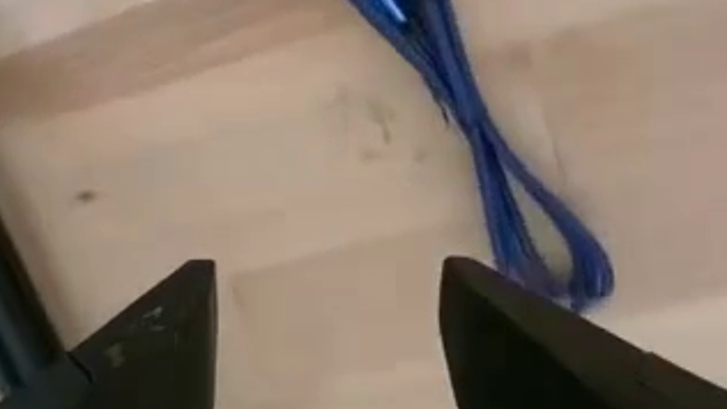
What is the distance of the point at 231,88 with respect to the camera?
0.772 ft

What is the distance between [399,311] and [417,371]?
2.7 centimetres

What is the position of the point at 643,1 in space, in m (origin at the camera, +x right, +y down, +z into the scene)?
(0.079, -0.058, 0.223)

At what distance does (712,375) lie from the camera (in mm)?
278

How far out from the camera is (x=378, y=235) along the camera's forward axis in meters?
0.257

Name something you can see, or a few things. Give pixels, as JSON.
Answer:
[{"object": "blue-purple USB-C cable", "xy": [447, 35]}]

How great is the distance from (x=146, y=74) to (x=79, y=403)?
0.614ft

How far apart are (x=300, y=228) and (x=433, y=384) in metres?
0.079

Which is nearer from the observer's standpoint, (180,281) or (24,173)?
(180,281)

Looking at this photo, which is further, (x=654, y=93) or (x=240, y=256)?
(x=240, y=256)

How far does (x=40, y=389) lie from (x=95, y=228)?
0.674ft

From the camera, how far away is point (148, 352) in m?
0.073

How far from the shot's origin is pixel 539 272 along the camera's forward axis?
258mm

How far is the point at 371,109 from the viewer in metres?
0.237

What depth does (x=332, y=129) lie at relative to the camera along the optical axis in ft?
0.790

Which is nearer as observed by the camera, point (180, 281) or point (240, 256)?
point (180, 281)

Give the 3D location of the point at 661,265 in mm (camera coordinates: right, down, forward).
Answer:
(95, 19, 259)

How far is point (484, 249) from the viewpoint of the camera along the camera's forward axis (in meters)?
0.258
